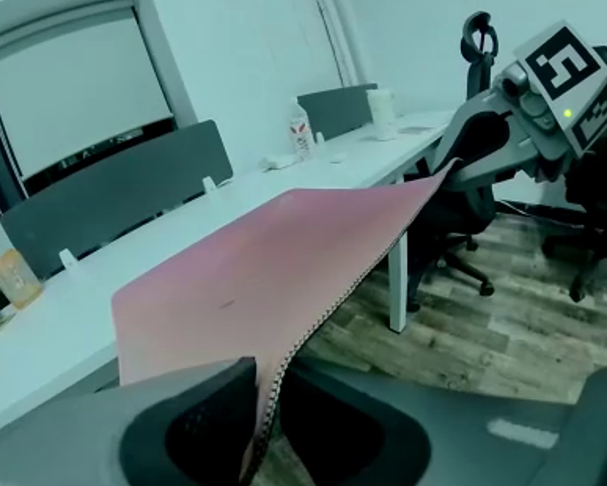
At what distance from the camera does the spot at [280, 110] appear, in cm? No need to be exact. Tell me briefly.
The distance from the camera to the spot at [280, 110] is 108 cm.

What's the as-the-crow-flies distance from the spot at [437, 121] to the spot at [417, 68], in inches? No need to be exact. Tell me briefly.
Taking depth into account, the spot at [437, 121] and the spot at [417, 68] are 27 in apart.

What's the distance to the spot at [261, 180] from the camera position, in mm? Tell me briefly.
The spot at [261, 180] lies at roughly 755 mm from the camera.

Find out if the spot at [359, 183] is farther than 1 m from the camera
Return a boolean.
false

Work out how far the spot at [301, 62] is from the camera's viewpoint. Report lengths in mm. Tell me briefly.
Seen from the camera, the spot at [301, 62] lies at a depth of 1126 mm.

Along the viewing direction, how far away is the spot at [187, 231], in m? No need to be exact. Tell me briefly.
The estimated depth of the spot at [187, 231] from the camera is 0.50 m.

